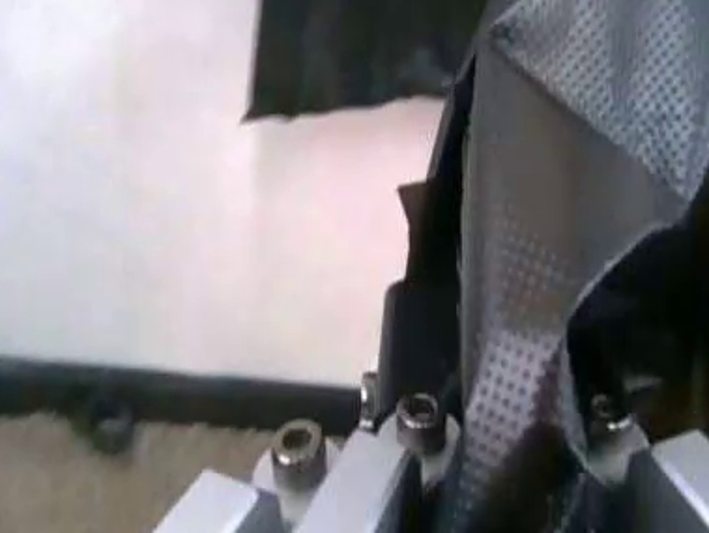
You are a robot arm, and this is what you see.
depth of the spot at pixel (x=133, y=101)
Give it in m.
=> approximately 0.374 metres
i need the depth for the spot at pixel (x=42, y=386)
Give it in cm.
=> approximately 51.1 centimetres
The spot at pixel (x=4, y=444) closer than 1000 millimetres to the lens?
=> yes
